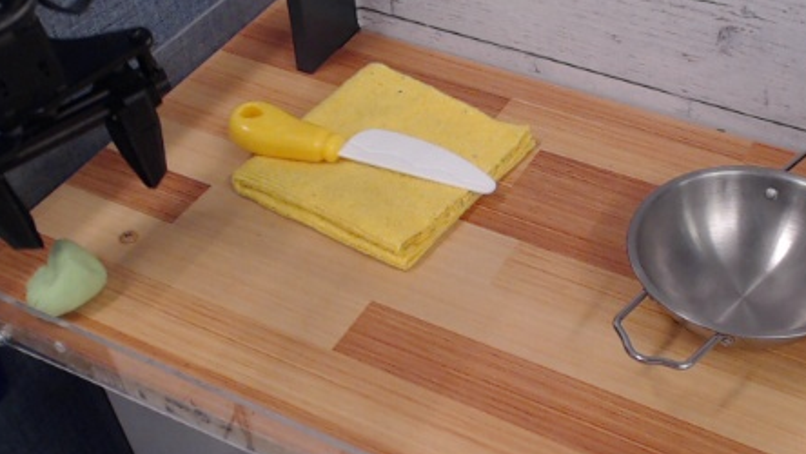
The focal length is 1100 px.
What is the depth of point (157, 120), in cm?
45.0
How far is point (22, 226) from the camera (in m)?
0.441
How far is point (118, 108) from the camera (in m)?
0.437
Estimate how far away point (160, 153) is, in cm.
46.3
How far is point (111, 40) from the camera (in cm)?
43.4
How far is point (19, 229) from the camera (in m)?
0.441
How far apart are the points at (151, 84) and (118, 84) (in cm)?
1.4
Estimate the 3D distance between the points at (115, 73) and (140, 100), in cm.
1.5
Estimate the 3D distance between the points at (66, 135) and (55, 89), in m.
0.028
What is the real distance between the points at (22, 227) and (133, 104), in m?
0.067
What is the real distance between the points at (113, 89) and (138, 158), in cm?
3.2
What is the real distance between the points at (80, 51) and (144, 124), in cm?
3.6
